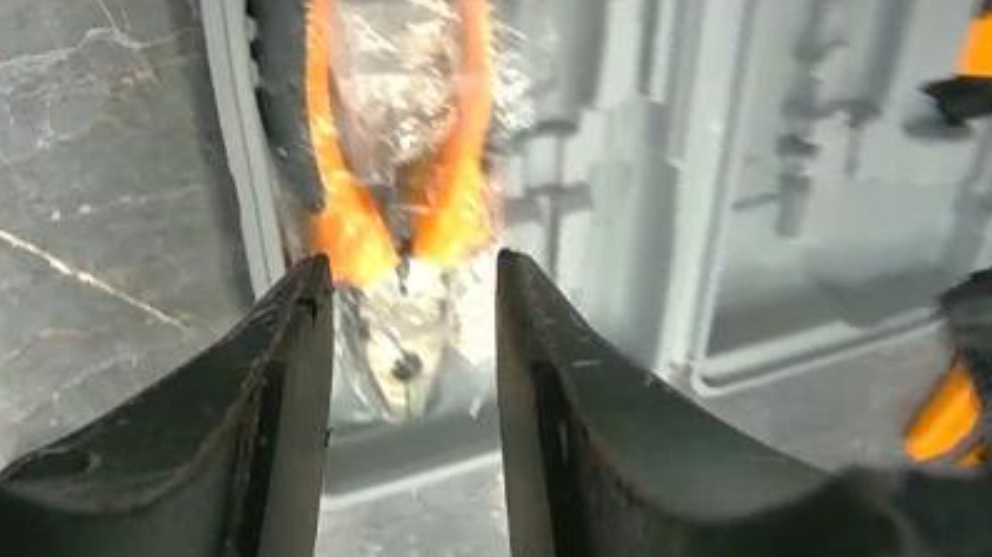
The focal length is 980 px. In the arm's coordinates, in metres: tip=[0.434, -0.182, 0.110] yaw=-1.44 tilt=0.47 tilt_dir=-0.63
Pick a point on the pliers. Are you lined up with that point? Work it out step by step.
Pliers: pixel (398, 108)
Where the gripper would land: (305, 86)
Gap right in the image ≈ 0.021 m
Gap up in the image ≈ -0.010 m
Image right, in the arm's axes = (cos(yaw), sin(yaw)) = (cos(-1.44), sin(-1.44)) = (0.130, -0.991)
Image up, in the arm's axes = (-sin(yaw), cos(yaw)) = (0.991, 0.130)
Move = gap right × image right + gap up × image up = 0.021 × (0.130, -0.991) + (-0.010) × (0.991, 0.130) = (-0.007, -0.022) m
New position = tip + move = (0.434, -0.182) + (-0.007, -0.022) = (0.427, -0.204) m
Length of the move = √((-0.007)² + (-0.022)²) = 0.023 m
Lined up (within 0.02 m)? 0.023 ≥ 0.02, so no
